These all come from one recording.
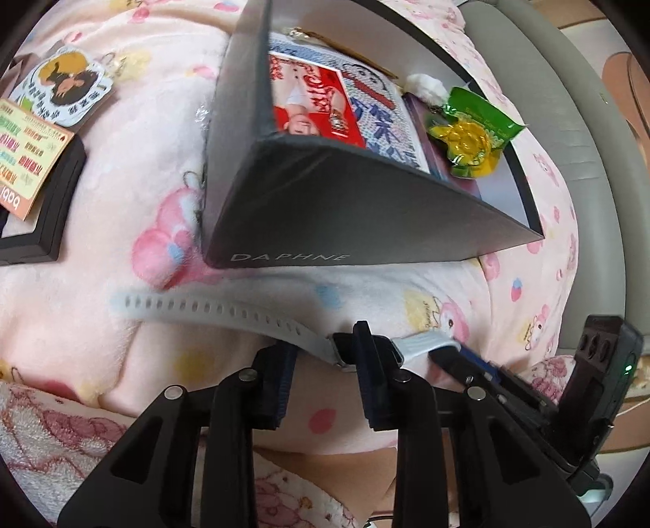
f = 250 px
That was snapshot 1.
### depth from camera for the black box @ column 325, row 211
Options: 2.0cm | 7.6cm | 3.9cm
7.6cm

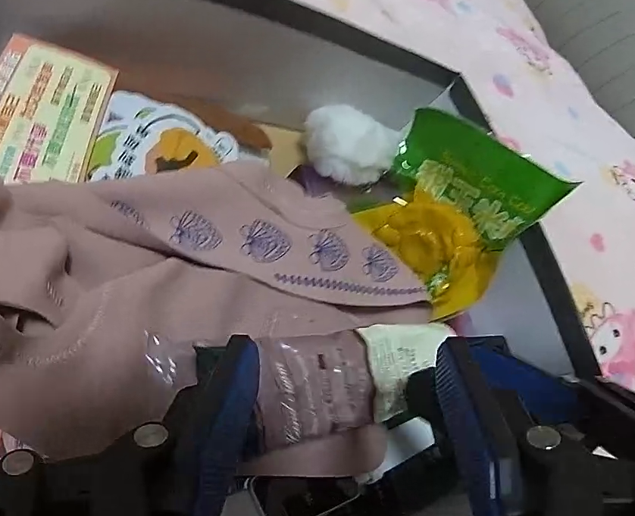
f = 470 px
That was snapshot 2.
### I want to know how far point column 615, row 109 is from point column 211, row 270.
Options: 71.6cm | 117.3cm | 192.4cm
71.6cm

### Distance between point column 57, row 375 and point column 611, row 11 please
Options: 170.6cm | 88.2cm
88.2cm

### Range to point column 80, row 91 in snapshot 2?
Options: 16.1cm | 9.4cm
16.1cm

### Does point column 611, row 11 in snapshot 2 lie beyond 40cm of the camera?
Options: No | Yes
Yes

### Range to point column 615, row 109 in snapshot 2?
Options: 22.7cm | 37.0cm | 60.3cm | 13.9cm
60.3cm

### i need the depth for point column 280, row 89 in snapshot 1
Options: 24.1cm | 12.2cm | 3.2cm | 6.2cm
12.2cm

